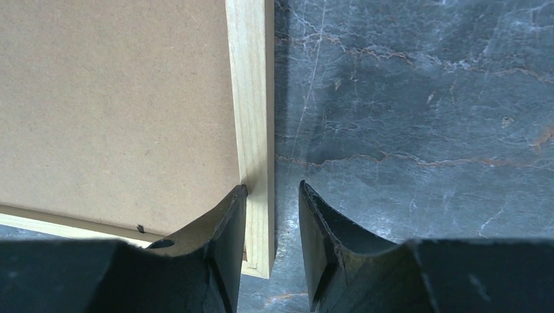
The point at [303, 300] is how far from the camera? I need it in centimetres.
22.3 cm.
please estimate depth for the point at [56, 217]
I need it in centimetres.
22.0 cm.
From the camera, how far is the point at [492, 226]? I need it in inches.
5.8 in.
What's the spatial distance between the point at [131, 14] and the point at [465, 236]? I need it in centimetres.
20.1 cm.
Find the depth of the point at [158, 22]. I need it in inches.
4.8 in.
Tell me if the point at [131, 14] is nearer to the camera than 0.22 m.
Yep.
